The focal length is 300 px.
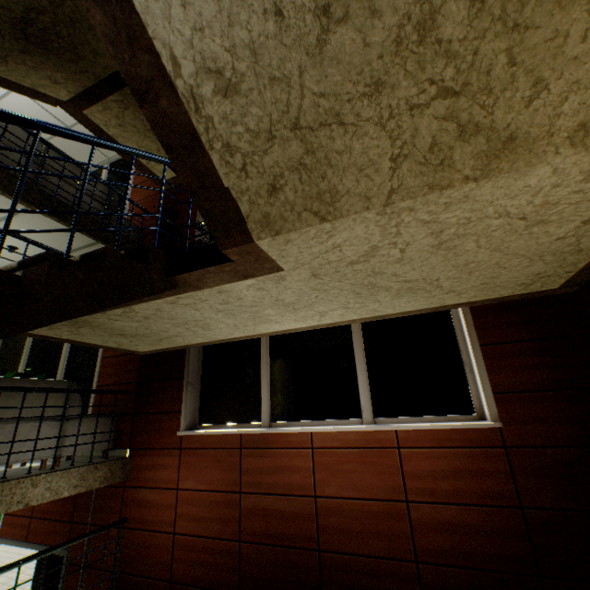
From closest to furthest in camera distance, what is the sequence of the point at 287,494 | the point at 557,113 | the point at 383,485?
1. the point at 557,113
2. the point at 383,485
3. the point at 287,494

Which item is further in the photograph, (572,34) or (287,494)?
(287,494)

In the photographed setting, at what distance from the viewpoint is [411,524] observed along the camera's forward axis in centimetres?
299

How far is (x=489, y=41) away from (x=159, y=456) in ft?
17.7

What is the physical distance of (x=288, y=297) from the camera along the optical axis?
2.80 m

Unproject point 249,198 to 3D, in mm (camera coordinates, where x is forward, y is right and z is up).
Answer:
(1672, -259, 546)

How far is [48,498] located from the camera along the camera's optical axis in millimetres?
3445

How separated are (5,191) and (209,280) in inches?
131

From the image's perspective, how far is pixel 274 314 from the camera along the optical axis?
3.30 m

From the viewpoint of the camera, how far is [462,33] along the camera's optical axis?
3.69ft

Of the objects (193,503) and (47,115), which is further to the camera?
(47,115)

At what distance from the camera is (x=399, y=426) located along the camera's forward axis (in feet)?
10.5

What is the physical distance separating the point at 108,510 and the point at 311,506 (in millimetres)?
3219

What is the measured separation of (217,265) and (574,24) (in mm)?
2037

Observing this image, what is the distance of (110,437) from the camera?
14.8 feet

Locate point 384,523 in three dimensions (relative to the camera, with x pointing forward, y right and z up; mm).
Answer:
(3072, 936, -2376)

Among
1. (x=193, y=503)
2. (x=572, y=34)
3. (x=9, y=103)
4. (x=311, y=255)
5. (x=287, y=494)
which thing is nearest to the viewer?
(x=572, y=34)

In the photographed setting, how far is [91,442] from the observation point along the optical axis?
13.9ft

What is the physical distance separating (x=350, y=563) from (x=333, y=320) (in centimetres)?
256

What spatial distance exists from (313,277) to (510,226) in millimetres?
1334

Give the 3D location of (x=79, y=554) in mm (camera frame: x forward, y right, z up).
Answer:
(4332, -3161, -3811)

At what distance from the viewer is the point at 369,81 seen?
1.26 metres

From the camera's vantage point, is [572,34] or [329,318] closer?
[572,34]
